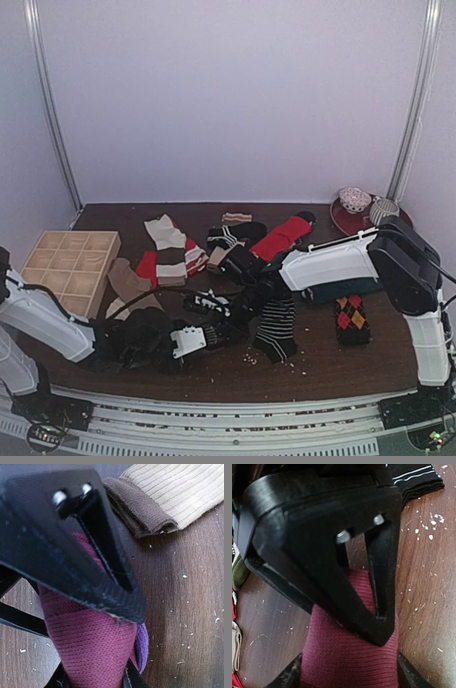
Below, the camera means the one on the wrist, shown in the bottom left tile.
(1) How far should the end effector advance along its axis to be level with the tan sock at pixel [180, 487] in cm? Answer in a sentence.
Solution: The forward offset of the tan sock at pixel [180, 487] from the gripper's fingertips along the tool axis is 5.2 centimeters.
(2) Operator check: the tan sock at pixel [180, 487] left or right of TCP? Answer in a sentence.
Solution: Compared with the jaws, the tan sock at pixel [180, 487] is off to the right.
